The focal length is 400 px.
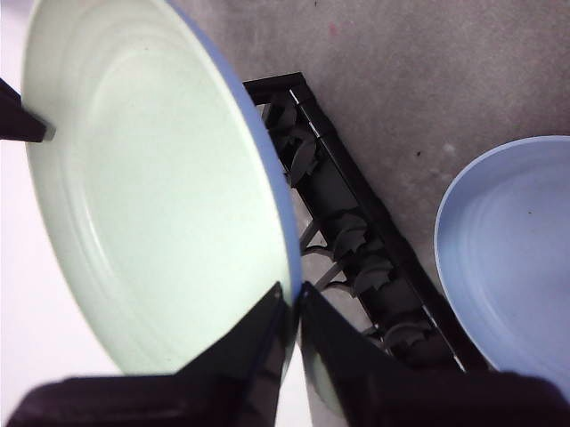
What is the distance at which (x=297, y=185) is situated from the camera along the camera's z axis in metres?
0.52

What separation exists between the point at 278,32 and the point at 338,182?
206 mm

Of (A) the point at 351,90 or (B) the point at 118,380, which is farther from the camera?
(A) the point at 351,90

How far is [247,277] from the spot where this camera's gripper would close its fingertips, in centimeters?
2.3

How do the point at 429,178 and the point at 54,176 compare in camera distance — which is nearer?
the point at 54,176

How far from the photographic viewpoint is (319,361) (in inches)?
3.45

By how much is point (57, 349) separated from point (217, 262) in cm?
65.5

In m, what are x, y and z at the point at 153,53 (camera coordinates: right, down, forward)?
(-0.049, -0.057, 0.145)

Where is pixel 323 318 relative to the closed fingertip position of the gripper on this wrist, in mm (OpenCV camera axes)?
(8, 0, -30)

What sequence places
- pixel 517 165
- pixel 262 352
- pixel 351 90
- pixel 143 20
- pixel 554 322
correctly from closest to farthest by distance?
pixel 262 352
pixel 143 20
pixel 517 165
pixel 554 322
pixel 351 90

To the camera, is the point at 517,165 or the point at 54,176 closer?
the point at 54,176

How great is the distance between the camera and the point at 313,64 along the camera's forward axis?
452 millimetres

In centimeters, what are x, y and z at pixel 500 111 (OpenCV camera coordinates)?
(14.4, -7.1, 28.1)

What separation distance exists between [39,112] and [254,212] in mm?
120

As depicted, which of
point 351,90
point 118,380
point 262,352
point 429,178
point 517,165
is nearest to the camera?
point 118,380

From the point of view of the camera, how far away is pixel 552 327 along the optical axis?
29.4 centimetres

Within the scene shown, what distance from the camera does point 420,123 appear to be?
345mm

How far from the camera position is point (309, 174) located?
0.50 meters

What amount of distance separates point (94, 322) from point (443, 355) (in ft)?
1.02

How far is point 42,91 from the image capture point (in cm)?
17.6

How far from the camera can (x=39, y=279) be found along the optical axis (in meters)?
0.70

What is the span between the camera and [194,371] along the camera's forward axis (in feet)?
0.26

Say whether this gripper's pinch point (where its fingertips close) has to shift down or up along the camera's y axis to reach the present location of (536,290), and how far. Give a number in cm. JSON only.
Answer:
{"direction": "down", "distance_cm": 2.9}

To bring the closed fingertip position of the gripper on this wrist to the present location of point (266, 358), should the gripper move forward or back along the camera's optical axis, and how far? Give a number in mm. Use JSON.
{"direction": "back", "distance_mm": 43}

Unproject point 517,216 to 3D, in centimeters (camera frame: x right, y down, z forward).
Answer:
(16.1, 0.2, 29.0)

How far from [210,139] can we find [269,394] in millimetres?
86

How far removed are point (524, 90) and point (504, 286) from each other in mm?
148
